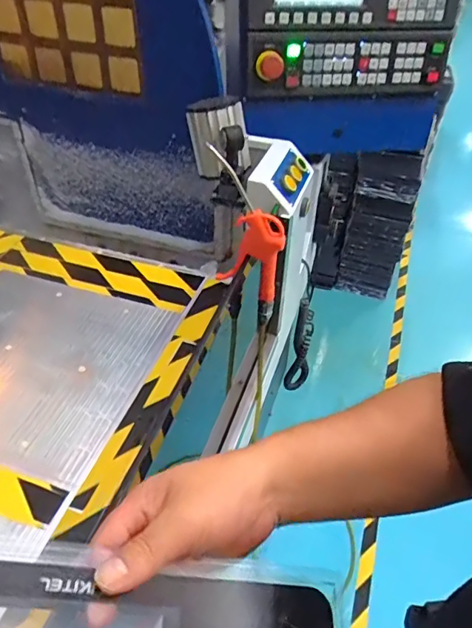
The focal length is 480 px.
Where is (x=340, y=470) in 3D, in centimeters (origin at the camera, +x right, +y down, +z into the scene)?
(7.5, 11.1, 34.3)

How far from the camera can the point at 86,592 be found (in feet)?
0.899

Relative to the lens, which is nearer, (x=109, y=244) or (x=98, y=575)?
(x=98, y=575)

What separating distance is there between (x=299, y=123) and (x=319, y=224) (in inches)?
8.81

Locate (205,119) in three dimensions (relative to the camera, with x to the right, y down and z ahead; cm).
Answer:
(-5.0, -32.0, 78.8)

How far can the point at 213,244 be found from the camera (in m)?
1.064

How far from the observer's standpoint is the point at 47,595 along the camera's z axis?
26.9 centimetres

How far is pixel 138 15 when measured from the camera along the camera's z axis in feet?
2.703

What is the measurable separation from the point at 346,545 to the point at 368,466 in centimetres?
5.7

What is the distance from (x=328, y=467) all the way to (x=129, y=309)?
479mm

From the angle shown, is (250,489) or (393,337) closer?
(250,489)

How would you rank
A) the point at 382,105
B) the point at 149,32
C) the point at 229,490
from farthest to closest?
the point at 382,105
the point at 149,32
the point at 229,490

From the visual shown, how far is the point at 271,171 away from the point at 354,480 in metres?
0.728

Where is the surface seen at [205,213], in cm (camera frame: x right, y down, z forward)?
(-6.6, -21.7, 103.2)

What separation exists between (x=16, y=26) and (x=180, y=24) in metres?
0.347

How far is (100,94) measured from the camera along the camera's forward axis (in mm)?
939

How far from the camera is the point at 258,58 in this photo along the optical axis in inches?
34.60

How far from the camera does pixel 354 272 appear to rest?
2051 mm

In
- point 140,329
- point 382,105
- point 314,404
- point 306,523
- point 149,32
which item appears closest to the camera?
point 306,523

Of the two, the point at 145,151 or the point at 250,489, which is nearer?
the point at 250,489

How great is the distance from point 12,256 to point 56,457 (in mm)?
422

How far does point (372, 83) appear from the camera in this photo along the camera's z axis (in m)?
0.914

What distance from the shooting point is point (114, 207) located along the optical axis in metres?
1.106
